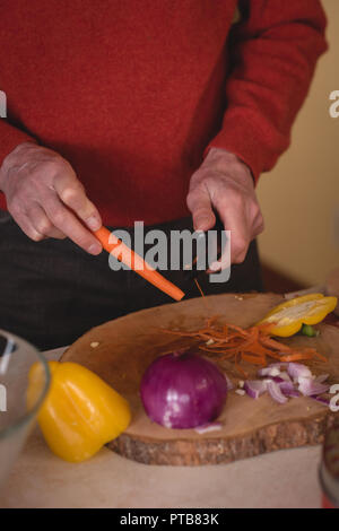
farther target (the yellow bell pepper at column 78, row 410, the point at column 98, row 236):
The point at column 98, row 236
the purple onion at column 183, row 391 camera depth:
79.1 centimetres
depth separation the point at column 268, row 437 to the point at column 174, row 72:
24.1 centimetres
distance from the orange carrot at column 136, row 262 to the yellow bell pepper at column 78, row 410:
19.8 centimetres
lens-to-point at column 180, row 322 distance:
98.7 centimetres
the orange carrot camera depth:
93.7 centimetres
